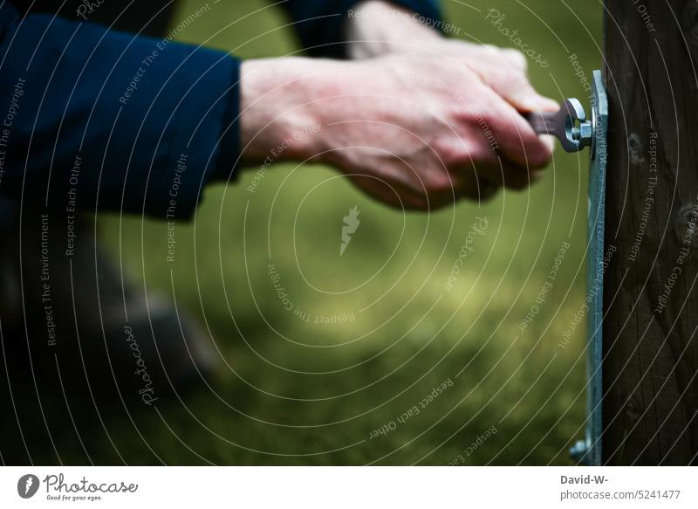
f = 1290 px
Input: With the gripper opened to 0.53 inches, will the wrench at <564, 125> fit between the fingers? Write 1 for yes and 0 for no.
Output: 0
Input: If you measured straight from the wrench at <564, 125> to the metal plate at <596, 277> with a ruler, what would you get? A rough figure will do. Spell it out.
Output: three inches
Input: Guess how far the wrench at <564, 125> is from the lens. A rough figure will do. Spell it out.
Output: twenty-six inches
